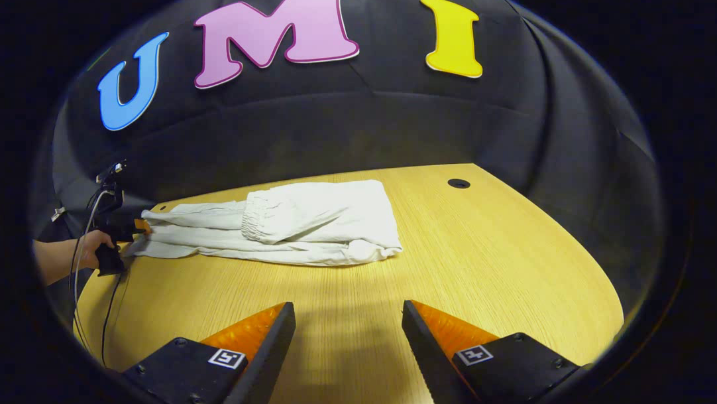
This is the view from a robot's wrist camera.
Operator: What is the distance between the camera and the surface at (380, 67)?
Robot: Roughly 15.1 inches
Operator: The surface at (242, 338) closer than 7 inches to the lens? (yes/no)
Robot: Yes
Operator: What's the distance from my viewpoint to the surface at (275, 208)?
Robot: Roughly 14.2 inches
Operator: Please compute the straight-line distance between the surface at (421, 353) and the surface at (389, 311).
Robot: Roughly 5.1 inches
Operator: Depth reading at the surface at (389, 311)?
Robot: Roughly 8.2 inches
